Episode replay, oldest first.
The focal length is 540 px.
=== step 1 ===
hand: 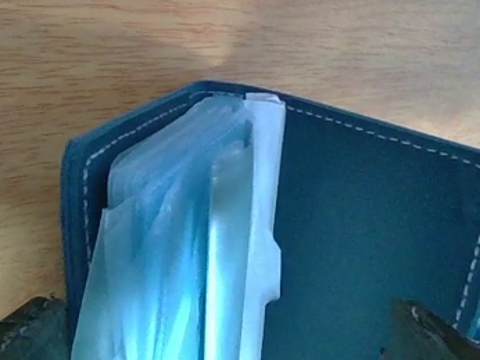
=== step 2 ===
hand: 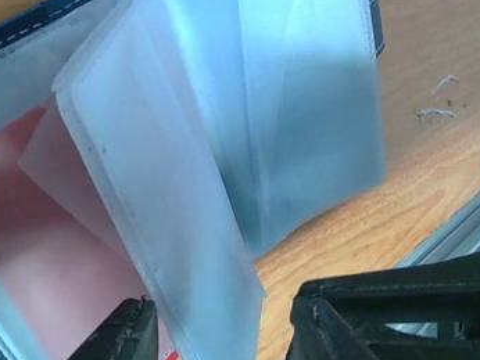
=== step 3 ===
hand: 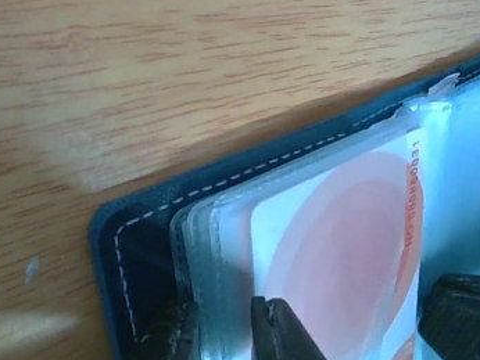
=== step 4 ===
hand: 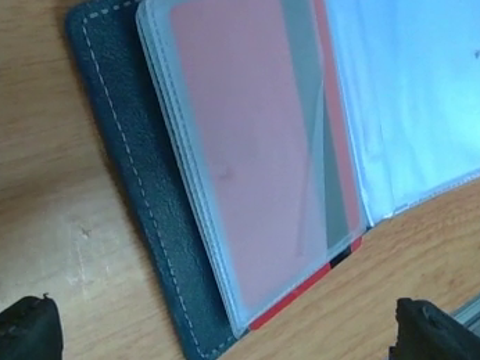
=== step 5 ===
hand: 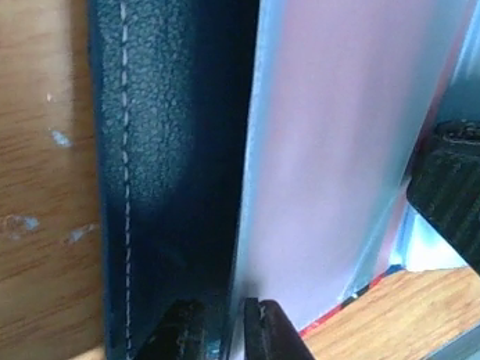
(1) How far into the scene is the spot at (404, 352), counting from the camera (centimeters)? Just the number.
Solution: 17.6
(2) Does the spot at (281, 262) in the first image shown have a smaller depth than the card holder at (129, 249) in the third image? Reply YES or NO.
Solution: NO.
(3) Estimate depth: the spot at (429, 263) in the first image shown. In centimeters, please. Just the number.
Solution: 11.8
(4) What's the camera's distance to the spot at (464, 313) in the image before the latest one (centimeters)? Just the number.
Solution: 26.4
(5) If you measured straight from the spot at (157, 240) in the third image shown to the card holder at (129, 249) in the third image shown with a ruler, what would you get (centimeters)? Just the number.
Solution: 0.5
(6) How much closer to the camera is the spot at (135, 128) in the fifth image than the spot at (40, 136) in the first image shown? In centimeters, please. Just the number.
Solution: 4.6
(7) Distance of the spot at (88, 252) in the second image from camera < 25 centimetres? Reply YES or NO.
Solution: YES.
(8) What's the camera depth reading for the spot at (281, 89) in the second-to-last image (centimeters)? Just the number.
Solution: 14.8
